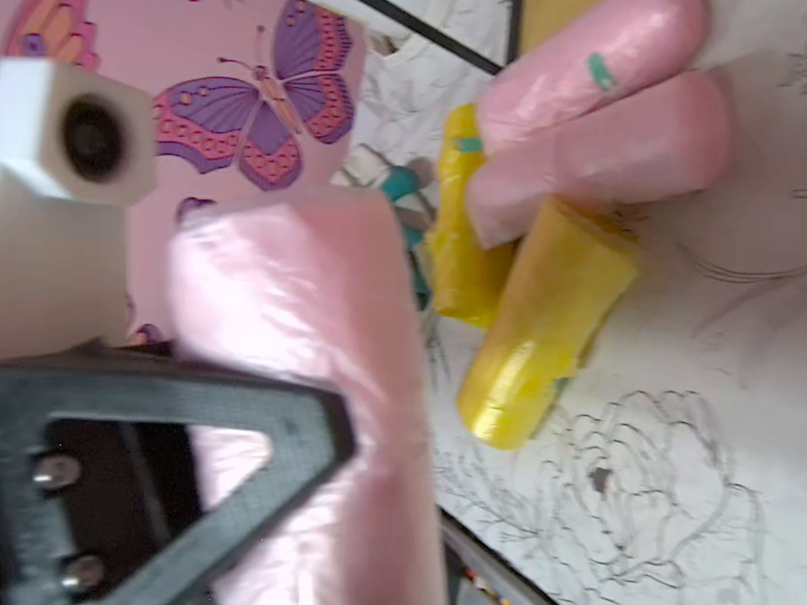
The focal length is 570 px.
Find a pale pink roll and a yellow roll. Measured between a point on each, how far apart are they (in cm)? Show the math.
Pale pink roll: at (636, 36), depth: about 28.5 cm
Yellow roll: at (574, 272), depth: about 29.1 cm
Offset in the image plane: about 11.3 cm
Depth offset = 29.1 - 28.5 = 0.6 cm
Total distance = sqrt(offset in the image plane^2 + depth offset^2) = sqrt(11.3^2 + 0.6^2) = 11.3 cm
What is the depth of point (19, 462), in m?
0.121
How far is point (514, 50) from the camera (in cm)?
40.7
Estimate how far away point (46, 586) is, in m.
0.122
